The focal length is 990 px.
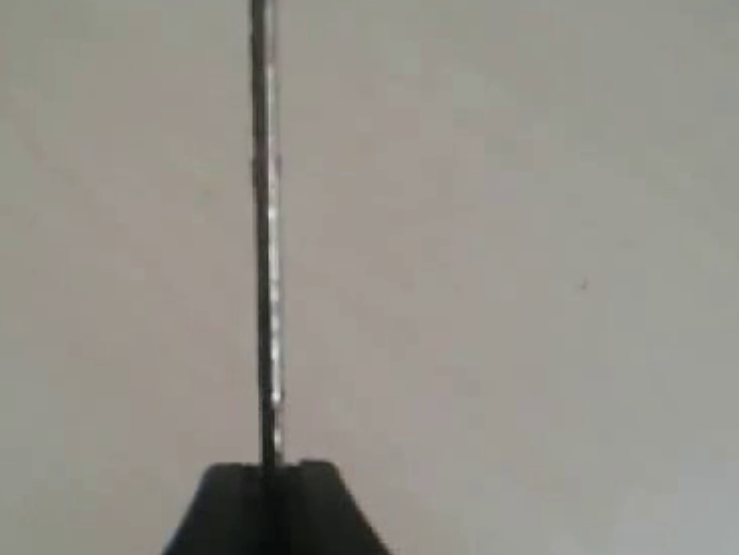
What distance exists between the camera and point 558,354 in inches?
10.17

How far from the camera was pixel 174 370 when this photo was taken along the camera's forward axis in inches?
9.08

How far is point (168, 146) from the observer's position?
230 millimetres

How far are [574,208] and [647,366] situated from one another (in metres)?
0.045

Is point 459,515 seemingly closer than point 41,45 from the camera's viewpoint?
No

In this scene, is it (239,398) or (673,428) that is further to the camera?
(673,428)

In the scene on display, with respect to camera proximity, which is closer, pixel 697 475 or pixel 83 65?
pixel 83 65

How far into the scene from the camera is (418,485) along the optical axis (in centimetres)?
24.8

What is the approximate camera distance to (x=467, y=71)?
0.250m

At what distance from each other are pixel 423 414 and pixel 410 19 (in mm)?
97

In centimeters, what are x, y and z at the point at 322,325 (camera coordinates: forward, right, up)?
(24.0, -1.1, -1.2)

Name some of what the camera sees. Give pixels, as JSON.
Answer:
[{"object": "skewer", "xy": [259, 142]}]

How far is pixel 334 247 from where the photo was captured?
0.241m

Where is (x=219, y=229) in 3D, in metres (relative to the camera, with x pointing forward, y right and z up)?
(0.233, -0.036, 0.011)

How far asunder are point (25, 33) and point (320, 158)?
7.4 cm

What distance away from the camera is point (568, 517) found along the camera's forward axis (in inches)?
10.23

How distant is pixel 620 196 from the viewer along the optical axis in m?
0.263

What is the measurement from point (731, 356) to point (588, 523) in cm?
5.8
